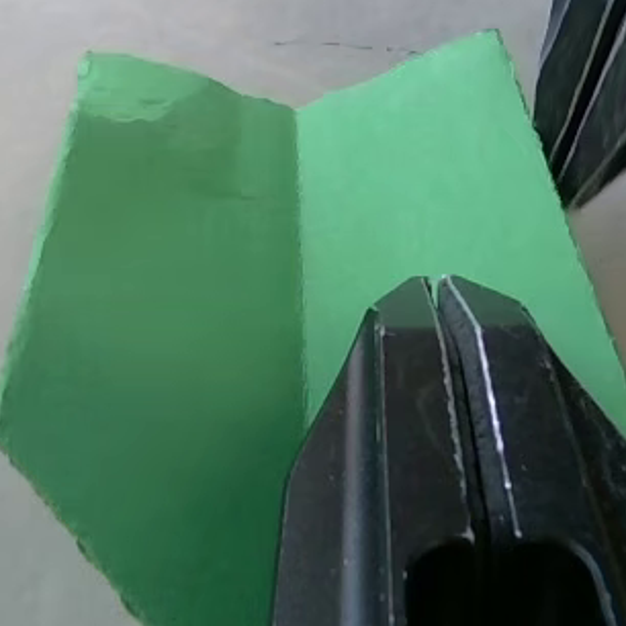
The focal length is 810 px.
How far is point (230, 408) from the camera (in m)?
0.096
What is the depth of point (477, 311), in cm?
8.3
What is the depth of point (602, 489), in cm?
6.3
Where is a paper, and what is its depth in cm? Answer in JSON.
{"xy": [224, 232], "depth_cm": 11.7}
